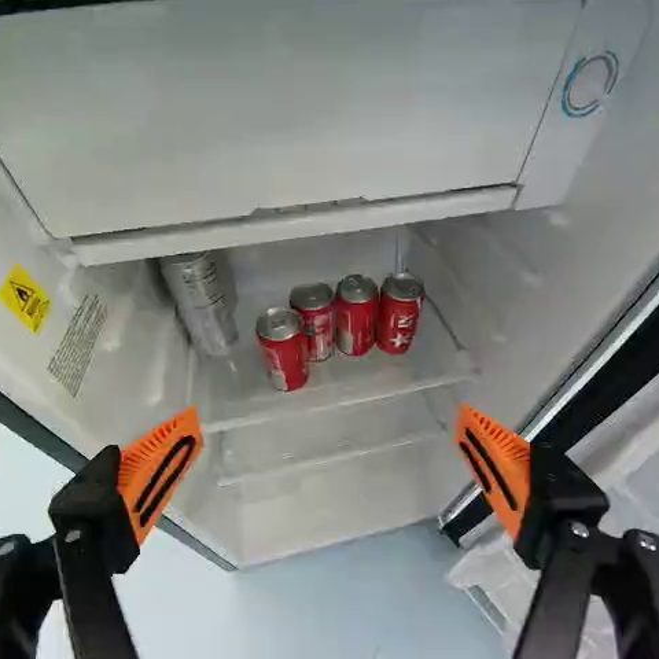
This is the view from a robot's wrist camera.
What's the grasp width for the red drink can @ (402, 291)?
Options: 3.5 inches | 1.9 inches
1.9 inches
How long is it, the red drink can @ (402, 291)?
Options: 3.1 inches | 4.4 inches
4.4 inches
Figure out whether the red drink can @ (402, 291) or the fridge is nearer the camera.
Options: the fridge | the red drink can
the fridge
